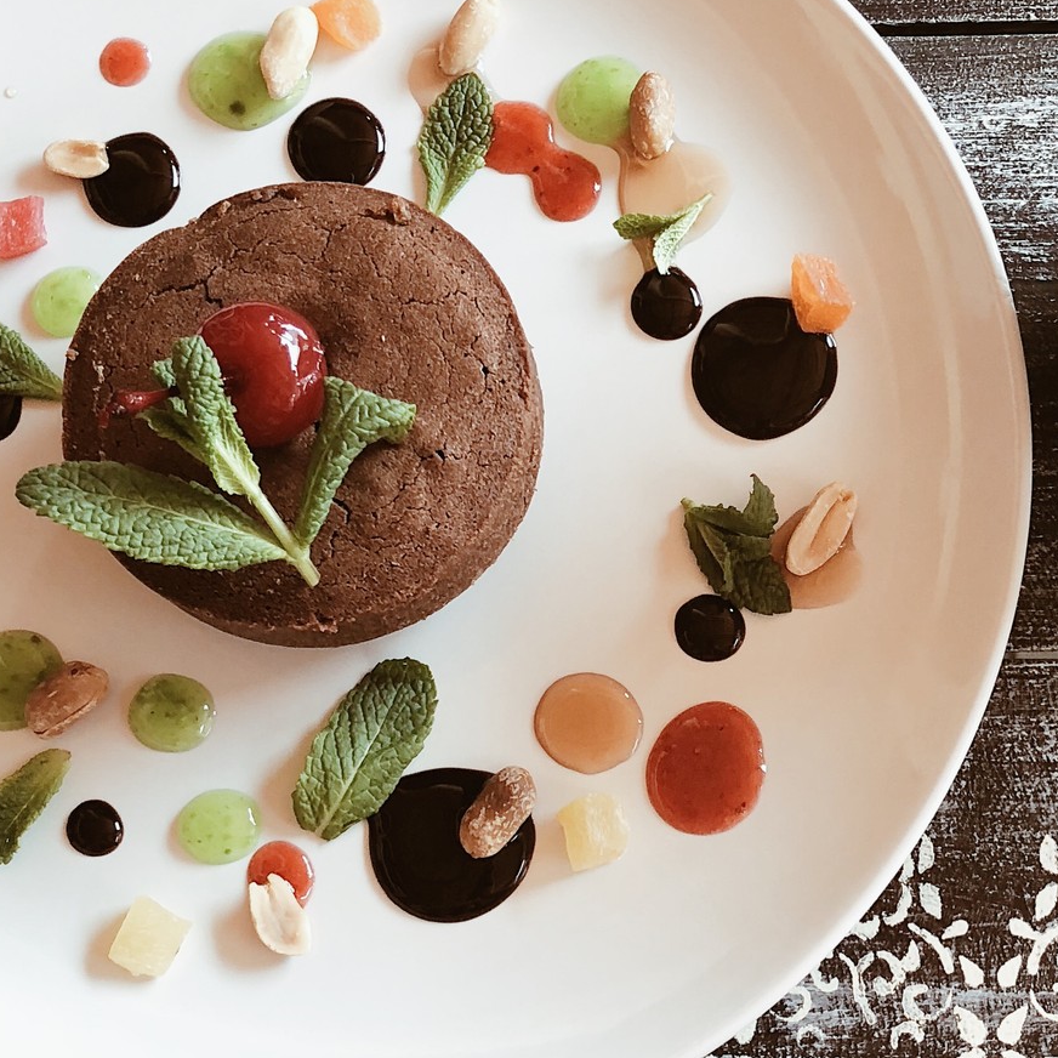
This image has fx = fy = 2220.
Input: How big is the mint leaf sprig at x=228, y=458 along its longest side?
Output: approximately 2.5 inches
Input: For my lab report, what is the width of the chocolate cake at x=369, y=341?
Output: approximately 3.1 inches
Input: Edge to edge, how wide is the chocolate sauce dot at x=439, y=849?
Output: approximately 1.1 inches
Input: Give your best guess for how wide the red cherry on cake at x=269, y=369 is.
Output: approximately 0.9 inches
Input: How far from the camera would you say the red cherry on cake at x=269, y=369 is?
Output: approximately 14.3 inches
